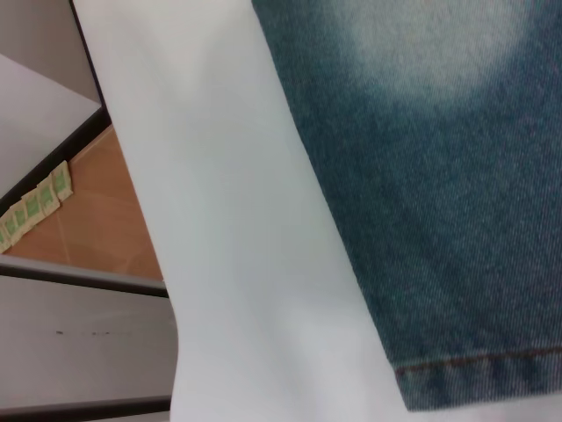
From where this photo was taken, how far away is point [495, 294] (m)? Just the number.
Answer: 0.196
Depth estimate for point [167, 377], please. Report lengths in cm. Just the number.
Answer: 59.1
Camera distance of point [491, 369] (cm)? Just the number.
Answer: 18.8
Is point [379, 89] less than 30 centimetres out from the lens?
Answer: yes
